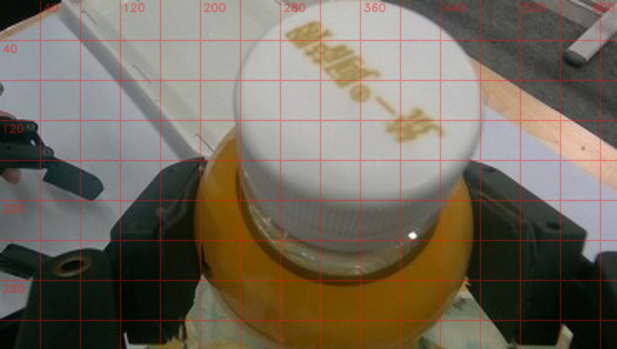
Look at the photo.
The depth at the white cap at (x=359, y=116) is 53 millimetres.
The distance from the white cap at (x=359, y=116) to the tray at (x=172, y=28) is 431 millimetres.
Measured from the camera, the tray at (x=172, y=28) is 423 millimetres away.
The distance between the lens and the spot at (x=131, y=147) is 353 millimetres.
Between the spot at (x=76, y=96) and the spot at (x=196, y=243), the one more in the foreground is the spot at (x=196, y=243).
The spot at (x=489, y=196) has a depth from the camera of 85 millimetres.
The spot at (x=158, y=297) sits 69 millimetres from the camera.
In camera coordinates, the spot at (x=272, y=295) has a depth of 73 millimetres.
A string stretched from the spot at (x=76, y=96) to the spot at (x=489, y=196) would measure 406 millimetres.
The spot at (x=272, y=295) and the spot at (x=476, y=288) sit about 46 millimetres from each other.
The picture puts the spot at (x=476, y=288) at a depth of 89 millimetres.
